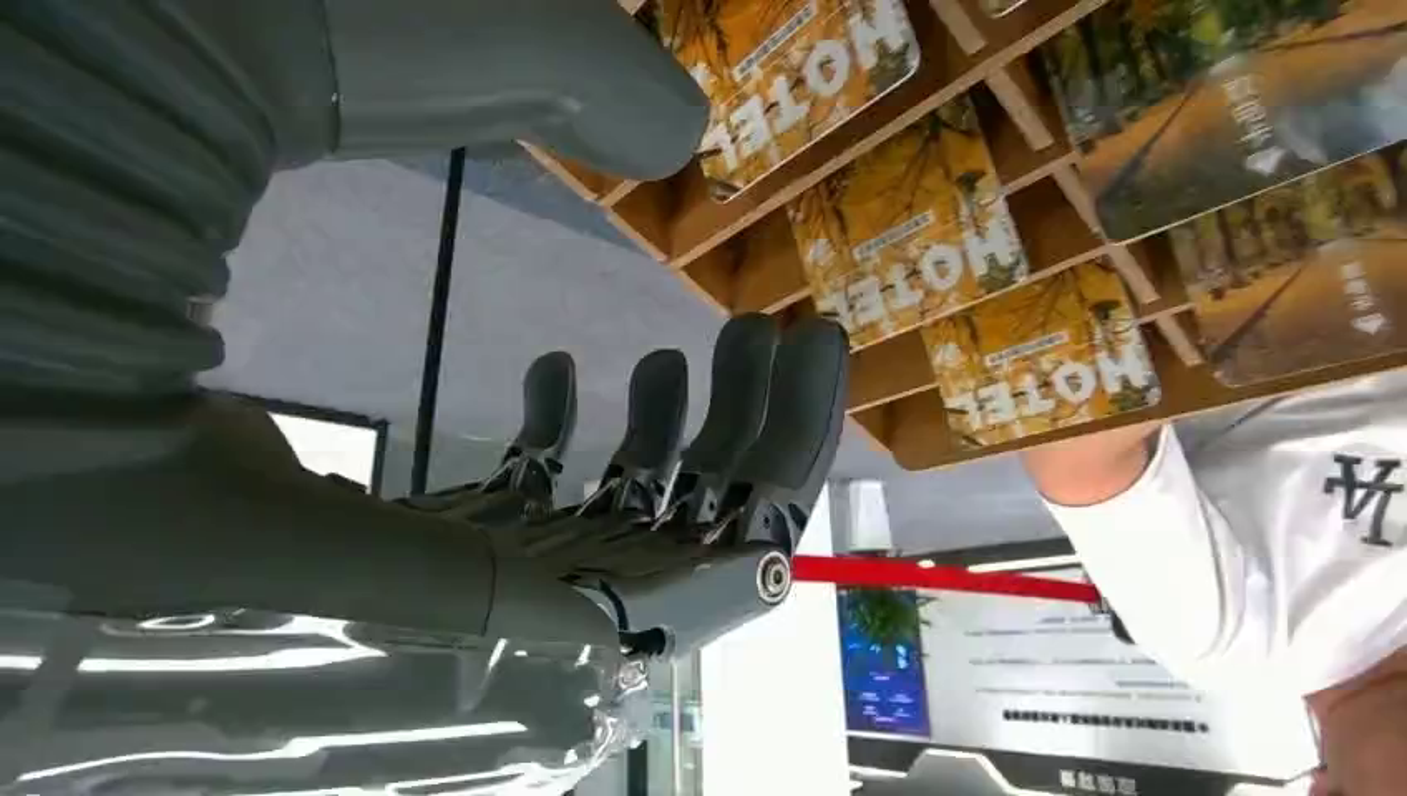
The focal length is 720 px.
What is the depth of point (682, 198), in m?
0.200
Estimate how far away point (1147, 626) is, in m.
0.605
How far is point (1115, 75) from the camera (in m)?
0.134
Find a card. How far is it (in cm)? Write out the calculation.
Position in the image: (901, 224)
Edges: (804, 267), (999, 186)
Size in pixels = sqrt((999 - 804)^2 + (267 - 186)^2) = 211 px
Physical size: about 5.1 cm
Depth = focal length * physical size / size in pixels = 720 * 5.1 / 211 = 17.4 cm
